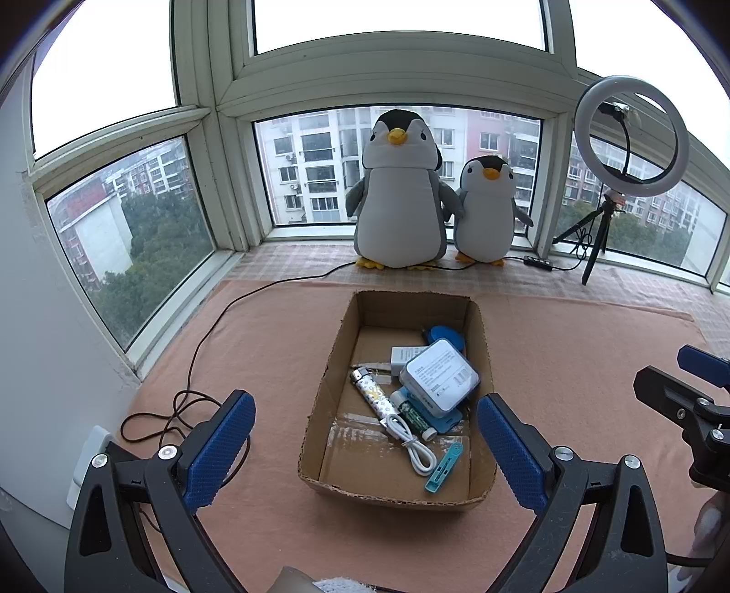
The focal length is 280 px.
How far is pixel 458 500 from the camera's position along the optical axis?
0.717ft

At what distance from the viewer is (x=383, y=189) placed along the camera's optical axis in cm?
45.1

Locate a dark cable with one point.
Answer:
(205, 337)

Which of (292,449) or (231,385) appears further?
(231,385)

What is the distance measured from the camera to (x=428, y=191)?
44.5 cm

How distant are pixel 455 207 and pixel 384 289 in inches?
7.99

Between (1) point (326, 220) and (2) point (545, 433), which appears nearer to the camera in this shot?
(2) point (545, 433)

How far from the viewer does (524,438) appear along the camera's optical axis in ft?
0.242

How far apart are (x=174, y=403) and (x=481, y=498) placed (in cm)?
39.0

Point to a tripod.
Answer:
[604, 223]

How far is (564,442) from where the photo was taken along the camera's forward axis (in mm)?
248

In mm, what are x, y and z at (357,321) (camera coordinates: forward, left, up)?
(397, 13, -15)

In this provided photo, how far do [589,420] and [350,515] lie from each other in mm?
314

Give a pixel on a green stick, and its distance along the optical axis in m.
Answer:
[413, 418], 0.282 m

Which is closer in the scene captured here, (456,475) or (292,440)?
(456,475)

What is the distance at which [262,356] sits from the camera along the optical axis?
0.389 meters

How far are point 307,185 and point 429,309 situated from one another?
1.425 feet

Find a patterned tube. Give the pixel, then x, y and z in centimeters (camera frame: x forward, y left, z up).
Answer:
(372, 394), at (31.6, -0.7, -9.7)

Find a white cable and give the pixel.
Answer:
[413, 445]

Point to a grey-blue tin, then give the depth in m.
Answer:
(440,376), 0.283 m

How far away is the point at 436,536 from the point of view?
19.8 centimetres

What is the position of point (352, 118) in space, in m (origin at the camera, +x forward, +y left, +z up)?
(0.485, 0.028, 0.400)

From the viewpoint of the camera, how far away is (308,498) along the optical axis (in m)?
0.238
